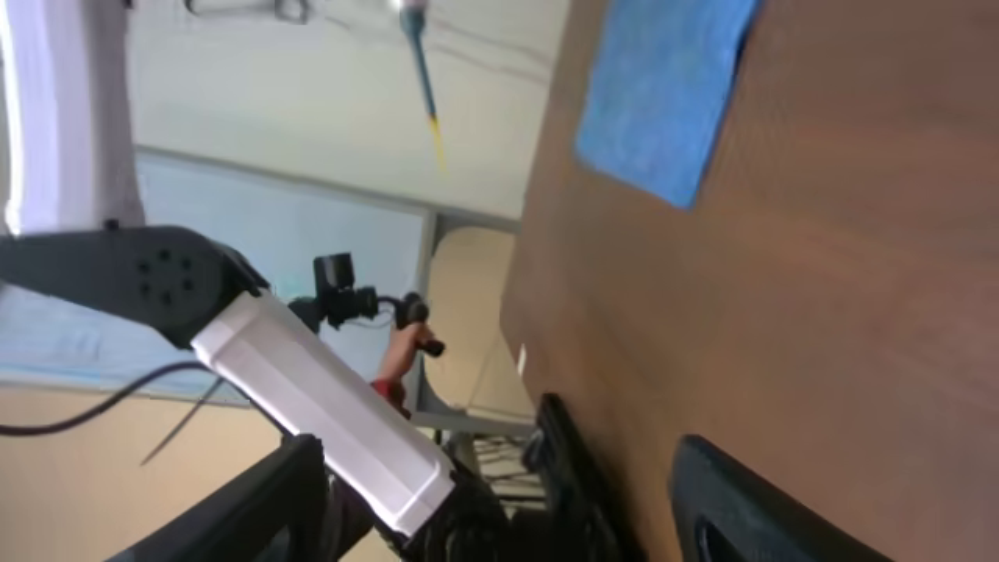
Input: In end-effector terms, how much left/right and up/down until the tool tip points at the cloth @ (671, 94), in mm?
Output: Right: 145 mm; up: 9 mm
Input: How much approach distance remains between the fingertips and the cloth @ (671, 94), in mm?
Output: Around 402 mm
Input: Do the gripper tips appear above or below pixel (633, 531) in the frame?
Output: Above
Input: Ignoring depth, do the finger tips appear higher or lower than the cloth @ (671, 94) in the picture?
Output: Lower
